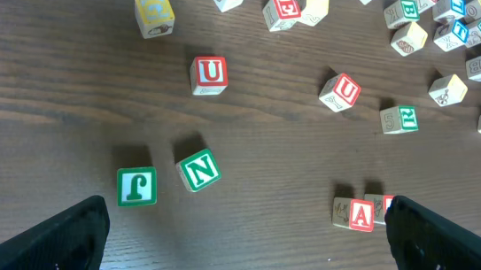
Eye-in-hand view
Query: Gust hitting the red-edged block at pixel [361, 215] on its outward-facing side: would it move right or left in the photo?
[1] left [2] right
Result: [1] left
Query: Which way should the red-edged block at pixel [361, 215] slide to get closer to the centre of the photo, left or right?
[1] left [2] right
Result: [1] left
